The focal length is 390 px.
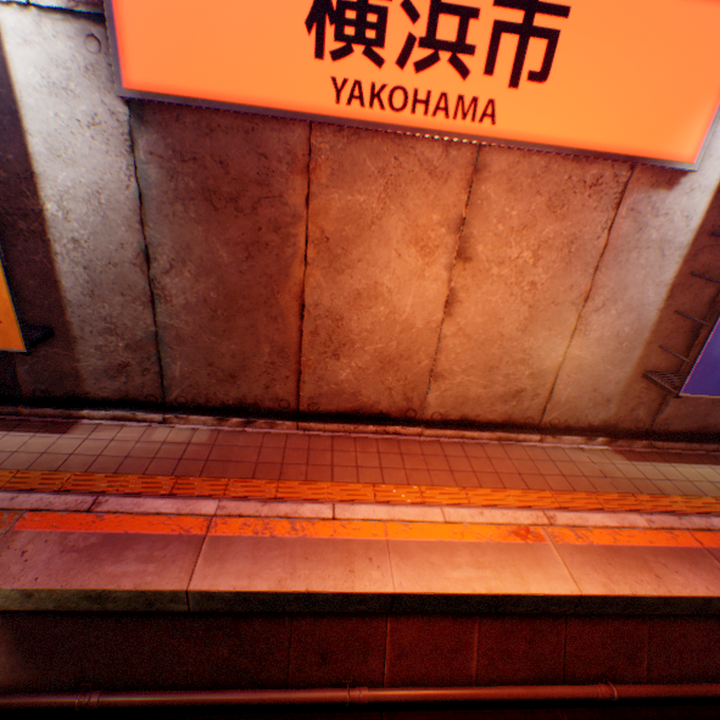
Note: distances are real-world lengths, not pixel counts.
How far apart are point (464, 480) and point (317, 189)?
4.34 m

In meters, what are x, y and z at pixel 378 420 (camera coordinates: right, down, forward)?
(0.29, 0.99, 6.32)

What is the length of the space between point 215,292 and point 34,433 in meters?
3.23

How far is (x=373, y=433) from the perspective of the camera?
20.5ft

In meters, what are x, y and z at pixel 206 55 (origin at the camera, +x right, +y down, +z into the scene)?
(-1.59, -3.15, 4.08)

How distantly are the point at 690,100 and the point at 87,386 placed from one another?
8594 mm

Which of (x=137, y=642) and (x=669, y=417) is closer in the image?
(x=137, y=642)

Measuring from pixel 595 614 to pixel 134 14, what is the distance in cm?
796

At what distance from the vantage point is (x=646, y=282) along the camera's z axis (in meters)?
5.59

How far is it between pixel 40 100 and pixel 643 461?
31.2 ft

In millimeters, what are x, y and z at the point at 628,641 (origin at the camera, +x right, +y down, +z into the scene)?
(3030, 3185, 4360)

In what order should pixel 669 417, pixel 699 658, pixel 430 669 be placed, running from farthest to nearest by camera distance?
pixel 669 417 > pixel 699 658 > pixel 430 669

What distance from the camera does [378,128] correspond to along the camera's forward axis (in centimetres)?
445

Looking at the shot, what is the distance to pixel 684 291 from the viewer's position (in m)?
5.70

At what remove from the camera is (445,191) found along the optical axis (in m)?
4.91

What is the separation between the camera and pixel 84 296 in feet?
17.0

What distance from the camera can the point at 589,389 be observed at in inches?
248

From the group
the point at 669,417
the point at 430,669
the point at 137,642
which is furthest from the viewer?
the point at 669,417

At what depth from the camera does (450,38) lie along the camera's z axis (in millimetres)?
4152

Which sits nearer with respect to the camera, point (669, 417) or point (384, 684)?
point (384, 684)

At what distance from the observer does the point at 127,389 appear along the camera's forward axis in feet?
19.1

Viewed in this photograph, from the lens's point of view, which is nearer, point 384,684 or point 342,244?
point 384,684

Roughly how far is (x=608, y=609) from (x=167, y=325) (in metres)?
6.39
